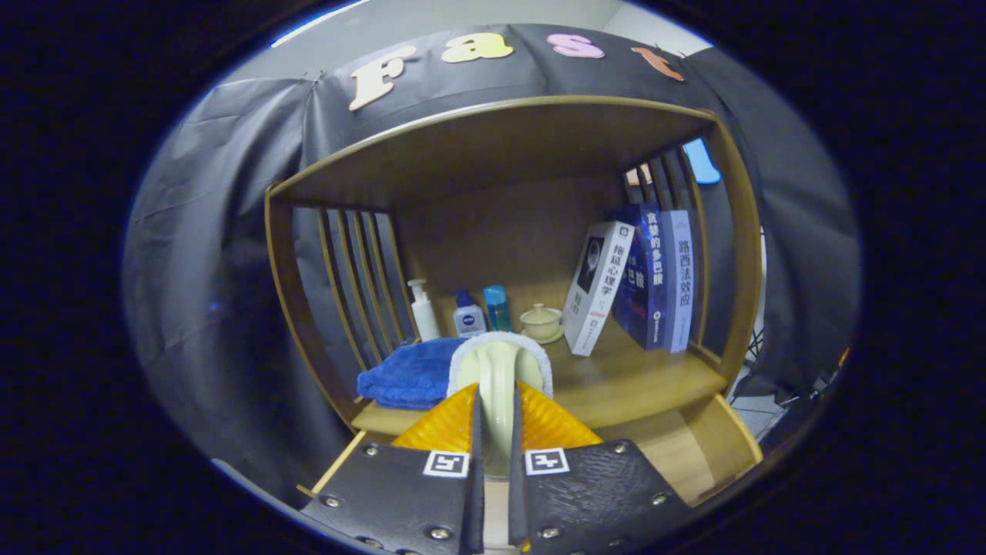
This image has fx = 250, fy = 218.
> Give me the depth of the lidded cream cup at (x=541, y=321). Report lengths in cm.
It's about 45.0 cm away.
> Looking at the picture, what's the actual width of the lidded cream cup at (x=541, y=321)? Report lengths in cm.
Just about 7.5 cm.
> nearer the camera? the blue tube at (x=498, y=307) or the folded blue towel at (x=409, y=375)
The folded blue towel.
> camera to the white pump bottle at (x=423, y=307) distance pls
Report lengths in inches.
19.6 in.
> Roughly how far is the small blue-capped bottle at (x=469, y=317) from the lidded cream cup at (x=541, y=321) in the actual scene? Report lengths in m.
That's roughly 0.144 m.
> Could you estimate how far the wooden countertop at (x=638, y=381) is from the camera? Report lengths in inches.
Maybe 11.5 in.
